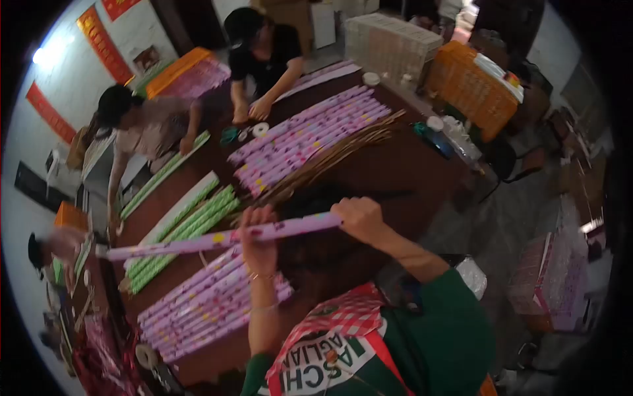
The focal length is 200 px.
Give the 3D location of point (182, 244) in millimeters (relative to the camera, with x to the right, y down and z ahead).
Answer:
(-266, 90, 355)

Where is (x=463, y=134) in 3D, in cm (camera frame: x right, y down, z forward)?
(84.1, -37.0, 83.0)

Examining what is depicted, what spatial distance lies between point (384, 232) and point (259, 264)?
0.837ft

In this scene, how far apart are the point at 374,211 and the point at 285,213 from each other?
383 millimetres

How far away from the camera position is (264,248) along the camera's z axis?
37.3 cm

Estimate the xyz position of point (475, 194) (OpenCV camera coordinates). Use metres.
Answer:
(1.367, -0.063, 1.255)

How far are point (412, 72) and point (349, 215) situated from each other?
1272mm

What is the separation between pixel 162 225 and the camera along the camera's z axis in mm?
705

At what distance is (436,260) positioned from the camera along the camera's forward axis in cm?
36.1

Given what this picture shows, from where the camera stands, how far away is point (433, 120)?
782 millimetres

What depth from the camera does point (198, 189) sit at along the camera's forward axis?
2.440ft

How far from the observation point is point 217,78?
1239 mm

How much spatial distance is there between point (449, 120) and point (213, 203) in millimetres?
1226

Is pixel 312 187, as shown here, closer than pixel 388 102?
Yes

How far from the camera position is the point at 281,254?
2.035 ft

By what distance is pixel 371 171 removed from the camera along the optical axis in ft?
2.392

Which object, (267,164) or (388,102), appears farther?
(388,102)

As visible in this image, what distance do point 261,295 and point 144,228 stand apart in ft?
2.487

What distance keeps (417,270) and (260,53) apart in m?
1.133

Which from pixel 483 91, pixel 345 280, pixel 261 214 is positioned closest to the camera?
pixel 261 214

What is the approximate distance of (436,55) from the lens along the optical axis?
896mm

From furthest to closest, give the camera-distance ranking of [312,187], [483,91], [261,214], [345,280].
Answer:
[483,91] → [312,187] → [345,280] → [261,214]
